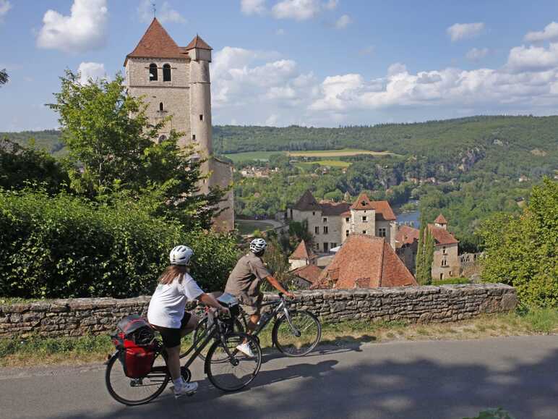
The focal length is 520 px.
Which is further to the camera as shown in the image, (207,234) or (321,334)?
(207,234)

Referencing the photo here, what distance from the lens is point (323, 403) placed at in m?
5.52

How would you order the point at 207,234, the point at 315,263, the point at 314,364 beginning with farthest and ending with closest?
the point at 315,263 > the point at 207,234 > the point at 314,364

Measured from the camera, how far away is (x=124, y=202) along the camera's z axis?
44.8ft

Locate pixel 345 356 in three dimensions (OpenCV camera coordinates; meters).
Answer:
(0.90, 1.99, 6.99)

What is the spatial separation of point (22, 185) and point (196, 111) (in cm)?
2779

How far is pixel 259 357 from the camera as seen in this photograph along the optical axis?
6.01 meters

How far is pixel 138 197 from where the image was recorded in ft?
51.7

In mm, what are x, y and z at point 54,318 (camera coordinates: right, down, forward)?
(-3192, 1542, 7336)

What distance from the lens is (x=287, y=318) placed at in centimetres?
680

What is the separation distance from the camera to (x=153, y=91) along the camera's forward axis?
4391 centimetres

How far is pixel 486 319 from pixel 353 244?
12.4 meters

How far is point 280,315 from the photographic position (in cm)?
701

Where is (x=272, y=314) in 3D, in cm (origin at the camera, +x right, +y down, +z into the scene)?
(-9, 138, 679)

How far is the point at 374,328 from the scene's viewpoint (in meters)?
8.38

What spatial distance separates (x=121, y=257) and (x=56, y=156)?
12.2m

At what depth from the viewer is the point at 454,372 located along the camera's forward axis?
650cm

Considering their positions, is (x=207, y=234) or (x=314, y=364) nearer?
(x=314, y=364)

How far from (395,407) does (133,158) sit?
49.4 ft

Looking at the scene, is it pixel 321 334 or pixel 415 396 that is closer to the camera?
pixel 415 396

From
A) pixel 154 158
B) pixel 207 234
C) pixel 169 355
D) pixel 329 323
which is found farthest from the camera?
pixel 154 158

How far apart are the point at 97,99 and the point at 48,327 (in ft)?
41.1

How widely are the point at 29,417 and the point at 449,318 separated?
6765mm
